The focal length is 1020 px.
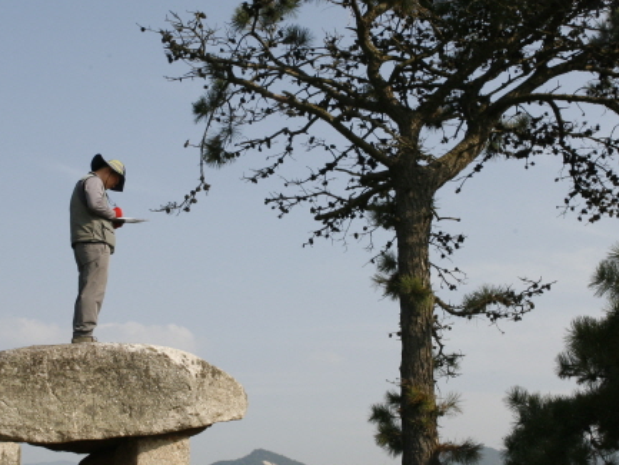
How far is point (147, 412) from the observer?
8356mm

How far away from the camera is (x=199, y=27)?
1141 cm

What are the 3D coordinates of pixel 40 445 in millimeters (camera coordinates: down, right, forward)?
(1784, -2252, 8391)

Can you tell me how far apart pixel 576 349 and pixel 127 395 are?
3603 millimetres

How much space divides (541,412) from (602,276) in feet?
4.56

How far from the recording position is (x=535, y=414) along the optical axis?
27.8ft

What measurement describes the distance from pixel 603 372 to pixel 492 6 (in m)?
4.31

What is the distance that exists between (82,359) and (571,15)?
6.44 meters

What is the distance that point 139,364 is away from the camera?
846 cm

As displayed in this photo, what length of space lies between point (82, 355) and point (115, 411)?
1.78 feet

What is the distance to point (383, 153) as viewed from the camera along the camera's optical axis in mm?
11604

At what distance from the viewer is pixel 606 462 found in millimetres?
8416

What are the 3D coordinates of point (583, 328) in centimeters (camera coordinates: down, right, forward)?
(73, 209, 795)

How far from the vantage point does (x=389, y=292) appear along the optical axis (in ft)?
36.3

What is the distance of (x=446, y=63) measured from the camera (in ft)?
37.9

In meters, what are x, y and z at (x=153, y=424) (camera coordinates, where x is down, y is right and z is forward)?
(1.58, -1.29, 8.35)

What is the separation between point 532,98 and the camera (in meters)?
11.8
